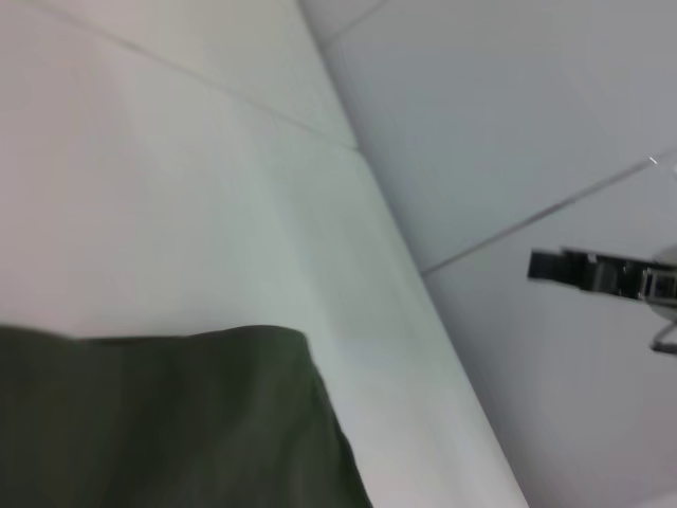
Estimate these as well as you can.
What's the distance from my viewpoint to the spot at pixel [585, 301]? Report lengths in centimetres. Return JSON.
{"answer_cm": 83.2}
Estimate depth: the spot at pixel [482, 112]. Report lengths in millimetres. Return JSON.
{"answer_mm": 884}
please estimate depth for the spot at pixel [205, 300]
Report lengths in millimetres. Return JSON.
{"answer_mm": 433}
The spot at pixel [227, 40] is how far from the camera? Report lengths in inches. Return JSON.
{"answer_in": 26.7}
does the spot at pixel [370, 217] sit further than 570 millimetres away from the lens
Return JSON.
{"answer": true}
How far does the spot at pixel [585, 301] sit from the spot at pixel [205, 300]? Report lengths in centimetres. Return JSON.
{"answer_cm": 57.3}
